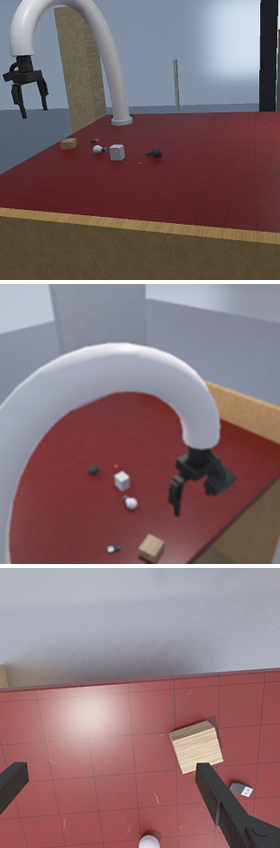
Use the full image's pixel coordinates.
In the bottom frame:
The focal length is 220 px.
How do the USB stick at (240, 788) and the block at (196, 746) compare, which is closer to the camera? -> The block.
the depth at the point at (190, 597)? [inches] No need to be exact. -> It's about 36 inches away.
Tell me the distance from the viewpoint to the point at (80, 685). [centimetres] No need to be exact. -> The depth is 24 centimetres.
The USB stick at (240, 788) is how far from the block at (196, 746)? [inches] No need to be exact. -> Around 4 inches, point to point.
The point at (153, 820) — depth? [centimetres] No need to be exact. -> Depth: 29 centimetres.
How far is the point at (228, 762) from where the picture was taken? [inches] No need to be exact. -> The depth is 11 inches.
